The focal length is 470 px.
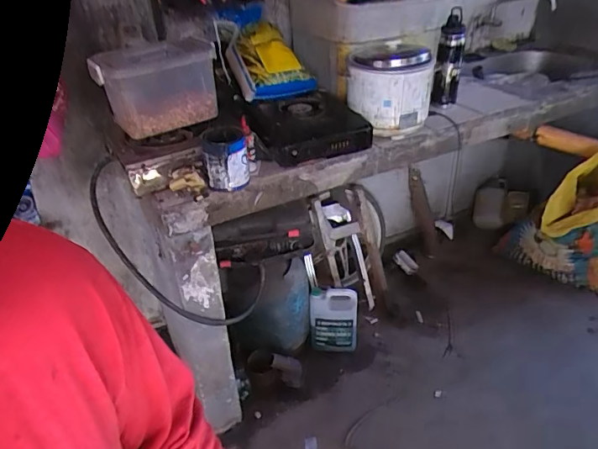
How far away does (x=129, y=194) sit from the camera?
157.2cm

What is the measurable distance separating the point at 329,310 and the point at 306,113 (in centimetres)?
76.3

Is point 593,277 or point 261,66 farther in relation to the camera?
point 593,277

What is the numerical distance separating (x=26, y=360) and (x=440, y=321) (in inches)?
73.90

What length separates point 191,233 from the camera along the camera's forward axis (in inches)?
45.08

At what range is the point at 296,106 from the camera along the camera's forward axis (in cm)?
133.5

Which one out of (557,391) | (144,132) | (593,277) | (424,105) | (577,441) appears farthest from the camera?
(593,277)

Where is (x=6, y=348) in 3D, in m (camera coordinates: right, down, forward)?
(-0.138, 0.058, 0.223)

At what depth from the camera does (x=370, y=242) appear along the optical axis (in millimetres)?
1974

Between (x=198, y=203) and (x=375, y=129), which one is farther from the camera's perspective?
(x=375, y=129)

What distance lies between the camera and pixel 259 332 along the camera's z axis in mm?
1676

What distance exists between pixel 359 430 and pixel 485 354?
596mm

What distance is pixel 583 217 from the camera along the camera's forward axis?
73.72 inches

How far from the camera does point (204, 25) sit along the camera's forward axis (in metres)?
1.402

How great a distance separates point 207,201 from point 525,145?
1.569m

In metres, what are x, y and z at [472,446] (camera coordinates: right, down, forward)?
(0.560, 0.715, 1.531)

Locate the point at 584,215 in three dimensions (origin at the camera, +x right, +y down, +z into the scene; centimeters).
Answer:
(111.2, -3.4, 184.2)

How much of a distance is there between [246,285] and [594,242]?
4.586 feet

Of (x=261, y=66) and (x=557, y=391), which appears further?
(x=557, y=391)

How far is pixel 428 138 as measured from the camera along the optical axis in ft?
4.395

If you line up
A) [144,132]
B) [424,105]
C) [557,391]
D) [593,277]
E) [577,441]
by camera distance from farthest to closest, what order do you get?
[593,277], [557,391], [577,441], [424,105], [144,132]

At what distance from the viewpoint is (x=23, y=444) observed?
223 mm

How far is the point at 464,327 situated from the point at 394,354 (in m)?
0.346
